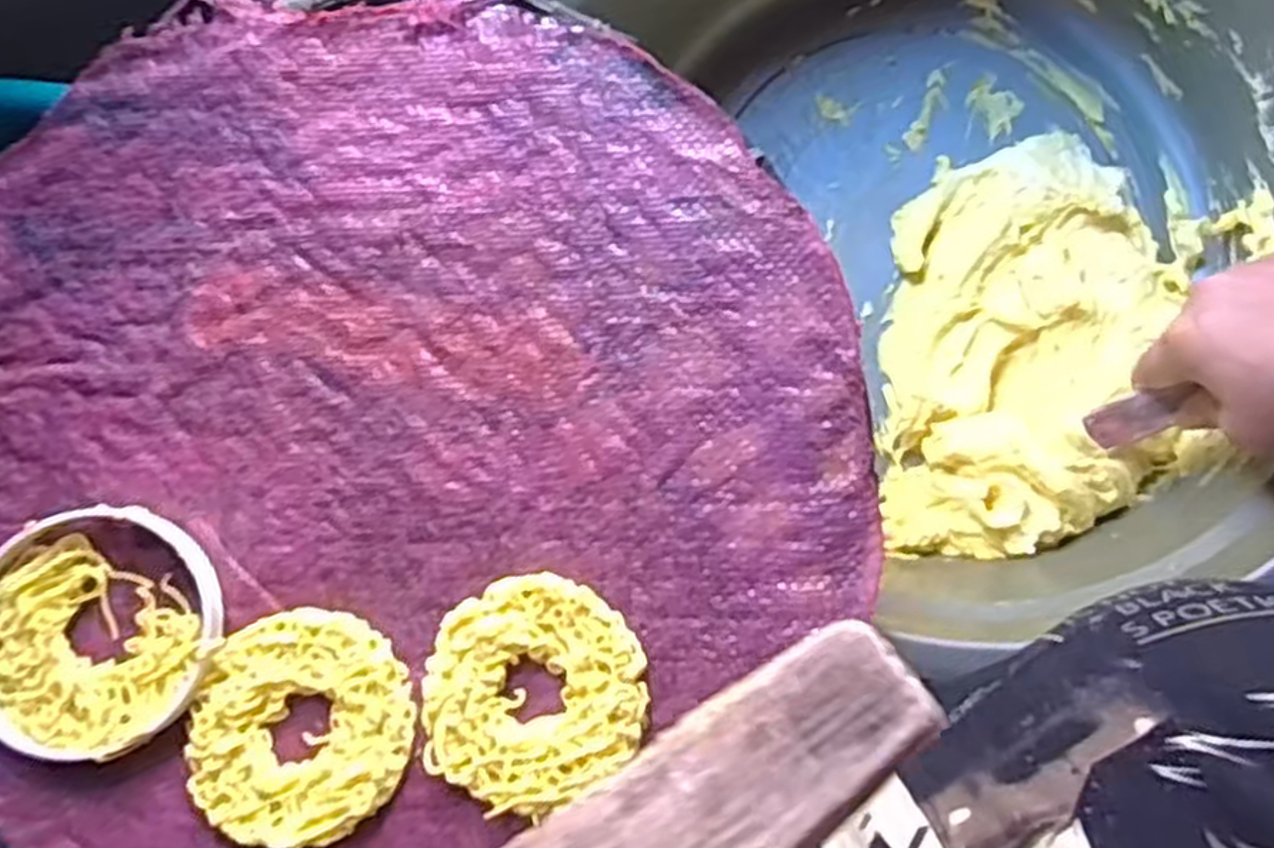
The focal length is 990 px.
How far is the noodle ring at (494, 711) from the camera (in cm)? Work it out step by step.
Edges: (534, 573), (534, 823)
Physical size ≈ 8.9 cm
Size in the image = 823 - 573 = 250 px
Distance = focal length * physical size / size in the image = 990 * 8.9 / 250 = 35.2 cm
